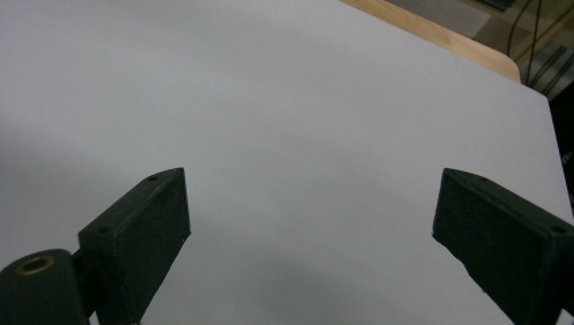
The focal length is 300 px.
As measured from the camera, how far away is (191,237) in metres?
0.145

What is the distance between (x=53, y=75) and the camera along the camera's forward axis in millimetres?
181

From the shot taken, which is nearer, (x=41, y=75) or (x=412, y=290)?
(x=412, y=290)

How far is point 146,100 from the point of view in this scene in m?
0.184

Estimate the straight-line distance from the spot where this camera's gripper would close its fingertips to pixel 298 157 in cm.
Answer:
7.3

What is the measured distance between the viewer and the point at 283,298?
0.456ft

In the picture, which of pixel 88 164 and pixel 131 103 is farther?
pixel 131 103

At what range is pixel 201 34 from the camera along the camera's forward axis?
0.757 ft

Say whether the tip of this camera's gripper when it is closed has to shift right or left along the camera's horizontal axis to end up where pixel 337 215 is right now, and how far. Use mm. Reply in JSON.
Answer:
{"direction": "right", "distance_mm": 21}

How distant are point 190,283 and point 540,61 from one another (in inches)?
57.59

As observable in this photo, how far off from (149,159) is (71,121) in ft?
0.168

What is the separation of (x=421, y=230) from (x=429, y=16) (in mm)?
1722

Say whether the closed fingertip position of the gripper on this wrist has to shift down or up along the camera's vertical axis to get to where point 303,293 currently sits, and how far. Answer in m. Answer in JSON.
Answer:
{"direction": "down", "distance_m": 0.057}

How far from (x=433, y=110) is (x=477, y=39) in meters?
1.543

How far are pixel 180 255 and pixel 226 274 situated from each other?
2.4cm

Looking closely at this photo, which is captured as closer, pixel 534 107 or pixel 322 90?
pixel 322 90

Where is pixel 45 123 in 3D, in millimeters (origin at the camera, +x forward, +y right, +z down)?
(161, -133, -21)

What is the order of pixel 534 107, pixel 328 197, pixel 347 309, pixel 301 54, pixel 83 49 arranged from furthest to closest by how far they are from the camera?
1. pixel 534 107
2. pixel 301 54
3. pixel 83 49
4. pixel 328 197
5. pixel 347 309

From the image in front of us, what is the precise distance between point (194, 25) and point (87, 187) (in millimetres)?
153

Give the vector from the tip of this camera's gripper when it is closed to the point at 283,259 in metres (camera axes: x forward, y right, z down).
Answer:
(0.036, -0.010, 0.043)

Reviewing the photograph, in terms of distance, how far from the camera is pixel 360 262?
0.514 ft

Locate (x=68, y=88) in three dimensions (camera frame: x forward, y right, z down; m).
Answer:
(0.177, -0.132, -0.045)

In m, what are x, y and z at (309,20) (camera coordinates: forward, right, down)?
(0.274, 0.021, -0.132)

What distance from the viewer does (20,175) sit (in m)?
0.144

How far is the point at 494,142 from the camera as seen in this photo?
0.769 ft

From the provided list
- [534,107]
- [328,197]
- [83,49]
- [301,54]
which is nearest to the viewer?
[328,197]

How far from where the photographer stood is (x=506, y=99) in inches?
10.71
